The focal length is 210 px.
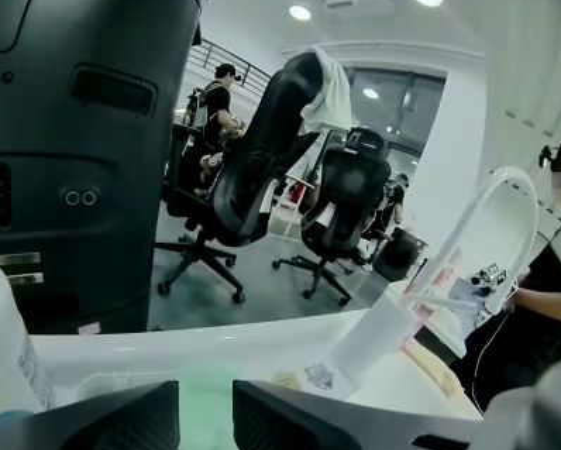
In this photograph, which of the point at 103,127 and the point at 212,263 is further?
the point at 212,263

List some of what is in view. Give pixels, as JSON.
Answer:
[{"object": "tall black machine", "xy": [45, 99]}]

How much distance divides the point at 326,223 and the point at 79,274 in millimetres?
1430

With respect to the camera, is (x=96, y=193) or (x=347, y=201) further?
(x=347, y=201)

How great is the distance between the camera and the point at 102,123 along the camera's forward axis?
22.4 cm

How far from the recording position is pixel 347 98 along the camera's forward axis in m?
0.802

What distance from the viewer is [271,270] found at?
1680mm

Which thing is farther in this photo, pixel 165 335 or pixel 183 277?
pixel 183 277

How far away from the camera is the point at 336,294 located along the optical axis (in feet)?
5.930

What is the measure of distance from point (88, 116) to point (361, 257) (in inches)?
60.46

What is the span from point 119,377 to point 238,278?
1.262 m

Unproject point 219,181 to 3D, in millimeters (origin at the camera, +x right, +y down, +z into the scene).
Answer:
(-225, -173, 801)

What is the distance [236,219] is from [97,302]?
2.034ft

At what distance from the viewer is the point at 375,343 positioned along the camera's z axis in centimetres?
23.5

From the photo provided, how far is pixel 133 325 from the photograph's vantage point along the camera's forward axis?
1.304ft

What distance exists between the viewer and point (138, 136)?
0.281 m

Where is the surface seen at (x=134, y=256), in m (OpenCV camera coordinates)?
(-0.283, 0.051, 0.349)

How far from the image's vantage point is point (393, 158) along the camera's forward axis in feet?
16.142
